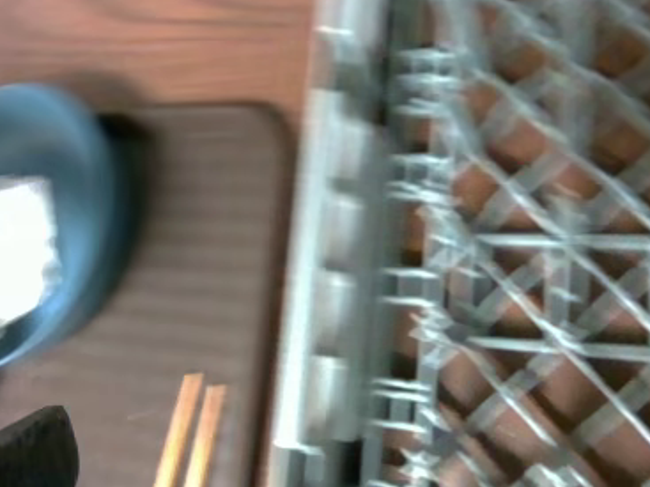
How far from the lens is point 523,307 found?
0.293 m

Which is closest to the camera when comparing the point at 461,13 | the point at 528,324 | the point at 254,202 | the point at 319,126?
the point at 319,126

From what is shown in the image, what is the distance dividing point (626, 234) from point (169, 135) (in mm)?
309

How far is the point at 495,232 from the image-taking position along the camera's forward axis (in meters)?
0.311

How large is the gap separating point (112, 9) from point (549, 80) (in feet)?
1.144

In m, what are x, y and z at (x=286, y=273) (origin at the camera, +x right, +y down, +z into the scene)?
(-0.023, 0.019, 0.365)

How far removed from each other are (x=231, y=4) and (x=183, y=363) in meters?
0.259

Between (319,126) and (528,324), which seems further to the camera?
(528,324)

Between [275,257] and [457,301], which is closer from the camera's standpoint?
[457,301]

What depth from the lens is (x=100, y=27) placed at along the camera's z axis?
47.4cm

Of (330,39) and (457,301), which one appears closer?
(330,39)

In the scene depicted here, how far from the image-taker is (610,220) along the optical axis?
287mm

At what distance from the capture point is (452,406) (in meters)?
0.310

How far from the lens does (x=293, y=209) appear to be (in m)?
0.372

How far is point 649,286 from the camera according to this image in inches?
10.65

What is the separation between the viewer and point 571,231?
0.291 meters

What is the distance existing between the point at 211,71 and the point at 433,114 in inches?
6.88

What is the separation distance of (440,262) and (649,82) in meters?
0.150

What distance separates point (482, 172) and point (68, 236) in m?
0.300

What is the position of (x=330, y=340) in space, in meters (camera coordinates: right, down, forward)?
(0.003, 0.045, 0.270)

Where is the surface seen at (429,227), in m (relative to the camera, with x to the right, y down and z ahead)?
(0.061, -0.009, 0.328)

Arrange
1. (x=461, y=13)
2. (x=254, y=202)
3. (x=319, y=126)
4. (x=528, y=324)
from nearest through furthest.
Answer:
(x=319, y=126) < (x=528, y=324) < (x=461, y=13) < (x=254, y=202)

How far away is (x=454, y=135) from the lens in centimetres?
33.0
